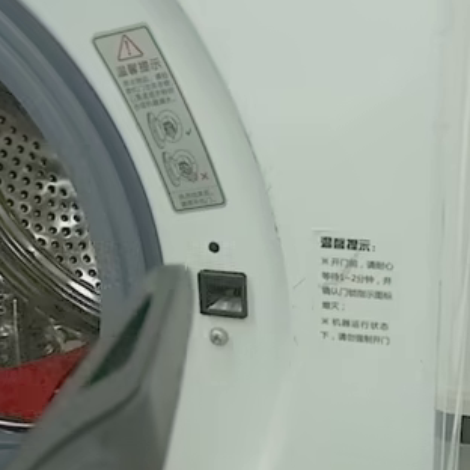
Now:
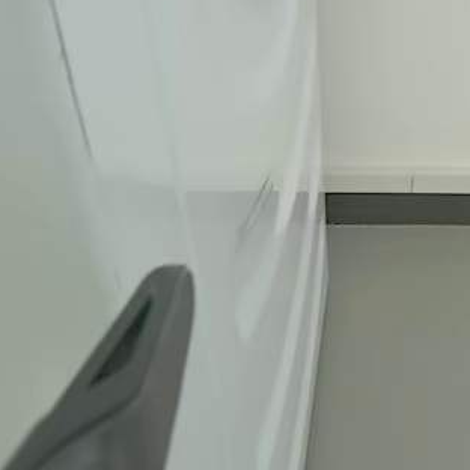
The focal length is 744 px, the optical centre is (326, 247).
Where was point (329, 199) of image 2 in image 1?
[457, 422]
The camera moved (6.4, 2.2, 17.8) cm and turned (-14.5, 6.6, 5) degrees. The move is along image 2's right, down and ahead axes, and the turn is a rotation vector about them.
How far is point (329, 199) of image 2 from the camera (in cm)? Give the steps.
In image 1: (457, 422)
Lens distortion: small
With the camera's turn undone = (457, 422) rotated by (14.5, -6.6, -5) degrees = (374, 222)
Disparity in x = 374 - 329 = 45 px
Pixels from centre = 374 - 326 = 48 px
Depth = (focal length × move right - pixels from centre × move ahead) / disparity = (744 × 6.4 - 48 × 17.8) / 45 = (4761.6 - 854.4) / 45 = 3907.2 / 45 = 86.8 cm
